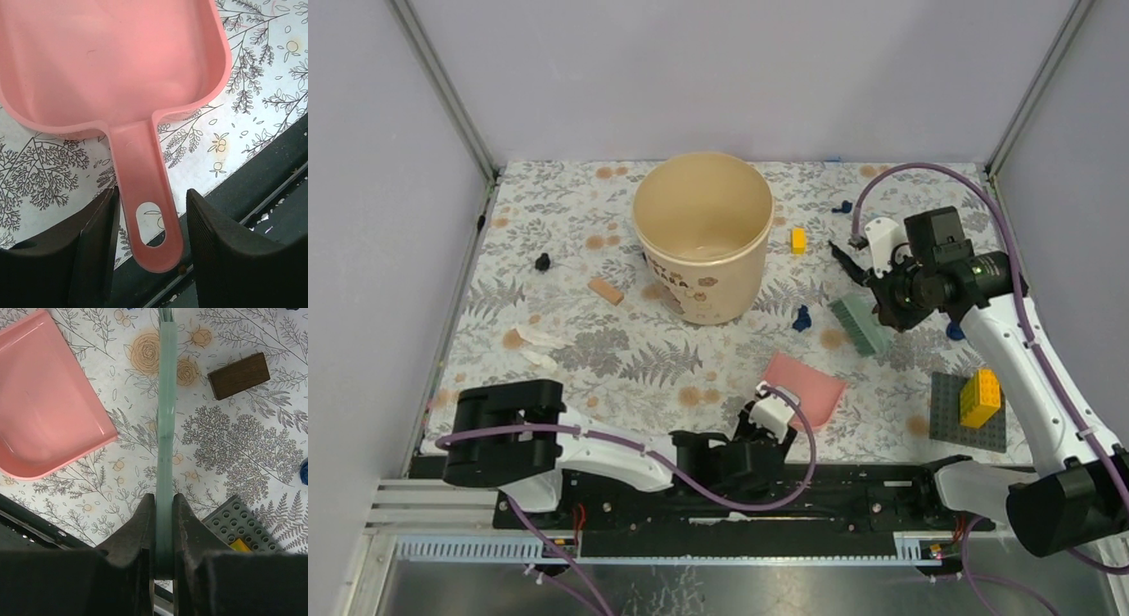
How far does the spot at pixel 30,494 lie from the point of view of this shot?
Maybe 34.6 centimetres.

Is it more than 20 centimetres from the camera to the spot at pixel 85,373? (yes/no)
yes

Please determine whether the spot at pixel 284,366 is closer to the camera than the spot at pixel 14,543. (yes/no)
yes

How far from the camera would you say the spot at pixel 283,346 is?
I'd say 29.8 centimetres.

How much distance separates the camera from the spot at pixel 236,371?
Around 29.3 centimetres.

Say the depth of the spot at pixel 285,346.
29.8 centimetres.

